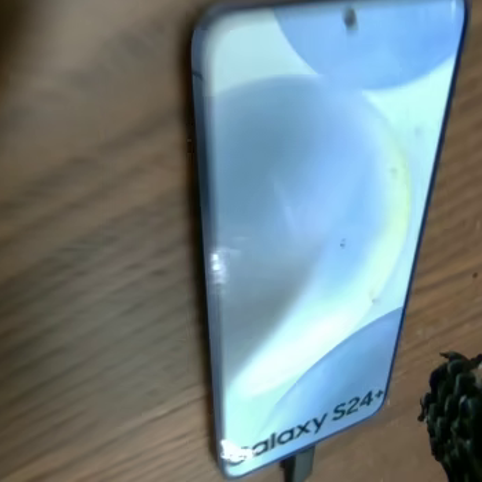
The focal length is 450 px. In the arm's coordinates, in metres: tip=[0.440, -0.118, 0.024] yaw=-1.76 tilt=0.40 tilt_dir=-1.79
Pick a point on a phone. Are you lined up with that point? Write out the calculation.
Phone: at (325, 70)
Going straight down, the gripper lands at: (137, 308)
Offset right in the image ≈ 0.044 m
Offset up in the image ≈ 0.060 m
Image right, in the arm's axes = (cos(yaw), sin(yaw)) = (cos(-1.76), sin(-1.76)) = (-0.188, -0.982)
Image up, in the arm's axes = (-sin(yaw), cos(yaw)) = (0.982, -0.188)
Move = offset right × image right + offset up × image up = 0.044 × (-0.188, -0.982) + 0.060 × (0.982, -0.188) = (0.051, -0.054) m
Target = tip + move = (0.440, -0.118) + (0.051, -0.054) = (0.491, -0.172) m
Distance to move = √(0.051² + (-0.054)²) = 0.074 m
Lined up (within 0.02 m)? 0.074 ≥ 0.02, so no
